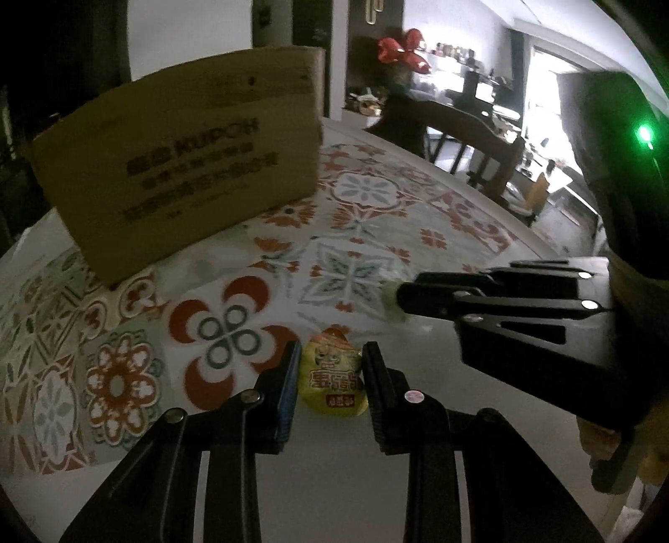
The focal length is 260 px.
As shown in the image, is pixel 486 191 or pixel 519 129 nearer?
pixel 486 191

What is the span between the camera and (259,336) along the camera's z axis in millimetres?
147

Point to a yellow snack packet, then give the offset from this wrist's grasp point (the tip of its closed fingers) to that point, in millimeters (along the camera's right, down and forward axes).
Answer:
(333, 378), offset (1, 6, -26)

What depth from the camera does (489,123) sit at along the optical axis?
8.050ft

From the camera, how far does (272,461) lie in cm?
10.1

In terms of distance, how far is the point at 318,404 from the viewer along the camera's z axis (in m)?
0.100

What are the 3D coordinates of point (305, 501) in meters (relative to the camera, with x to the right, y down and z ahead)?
(-0.012, 0.102, 0.088)

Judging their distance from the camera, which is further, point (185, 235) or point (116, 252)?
point (185, 235)

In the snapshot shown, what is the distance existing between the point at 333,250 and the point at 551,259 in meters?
0.239

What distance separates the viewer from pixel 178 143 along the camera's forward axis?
5.23 inches

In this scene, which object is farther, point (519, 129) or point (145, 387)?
point (519, 129)

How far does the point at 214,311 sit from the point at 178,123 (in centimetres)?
13.1

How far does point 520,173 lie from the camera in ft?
4.134

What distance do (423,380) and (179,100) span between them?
0.228 m

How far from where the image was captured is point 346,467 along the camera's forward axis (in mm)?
101

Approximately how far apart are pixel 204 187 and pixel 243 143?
4.5 centimetres

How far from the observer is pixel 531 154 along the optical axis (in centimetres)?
146.9

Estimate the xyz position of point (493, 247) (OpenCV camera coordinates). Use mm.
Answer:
(154, -35, 210)
